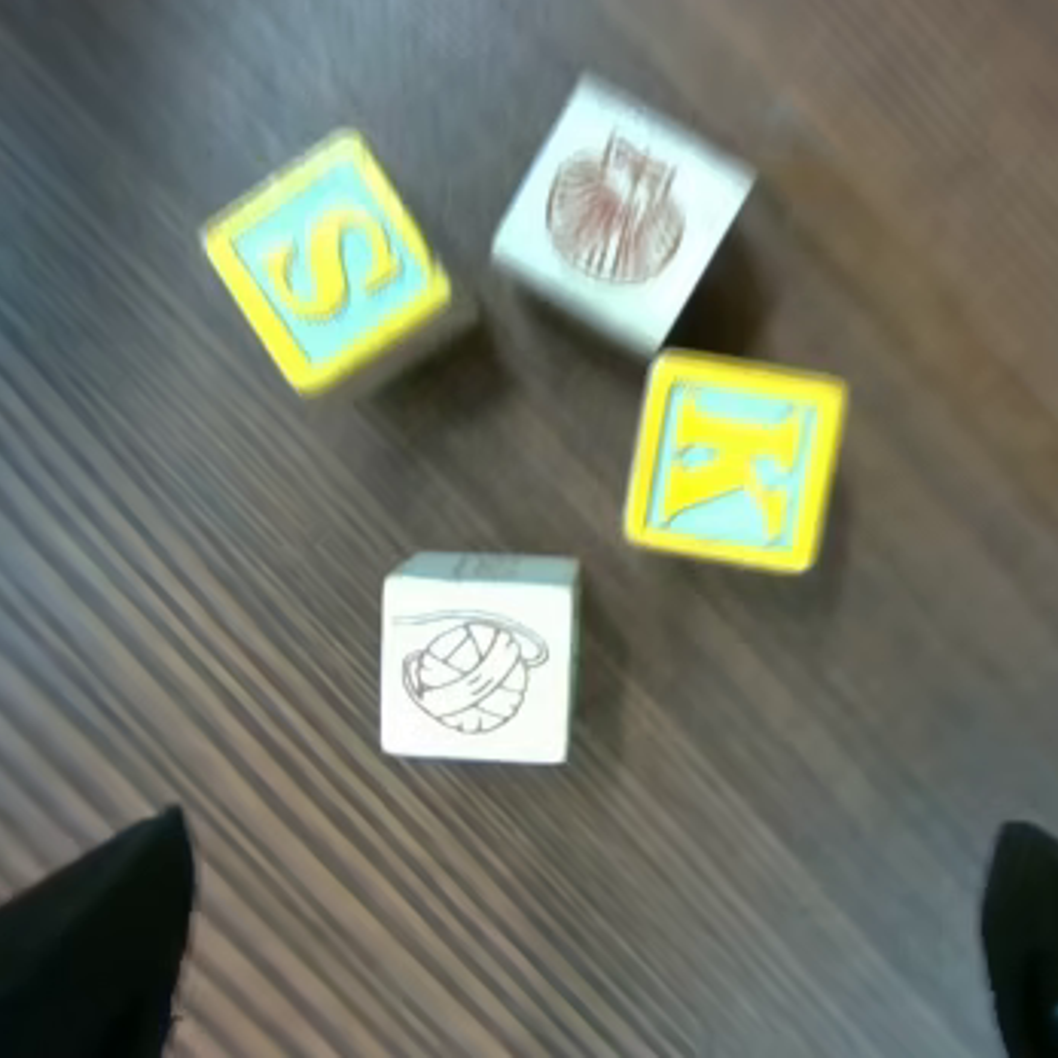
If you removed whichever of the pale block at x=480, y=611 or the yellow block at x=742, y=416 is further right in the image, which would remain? the pale block
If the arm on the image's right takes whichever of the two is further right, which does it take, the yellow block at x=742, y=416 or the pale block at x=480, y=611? the yellow block
